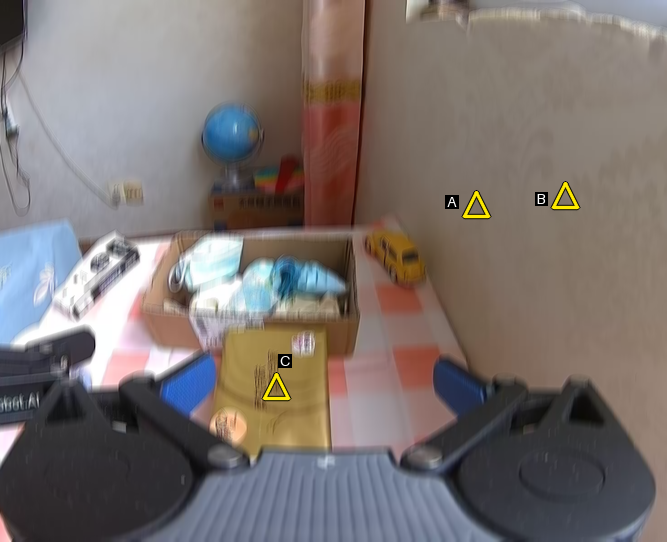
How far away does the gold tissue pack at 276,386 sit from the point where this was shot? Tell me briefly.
The gold tissue pack at 276,386 is at a depth of 0.258 meters.
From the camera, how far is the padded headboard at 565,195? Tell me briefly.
The estimated depth of the padded headboard at 565,195 from the camera is 0.207 meters.
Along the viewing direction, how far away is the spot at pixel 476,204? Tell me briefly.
The spot at pixel 476,204 sits 0.344 meters from the camera.
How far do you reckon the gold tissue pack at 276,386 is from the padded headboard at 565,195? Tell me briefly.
Straight-line distance, the gold tissue pack at 276,386 to the padded headboard at 565,195: 0.271 meters.
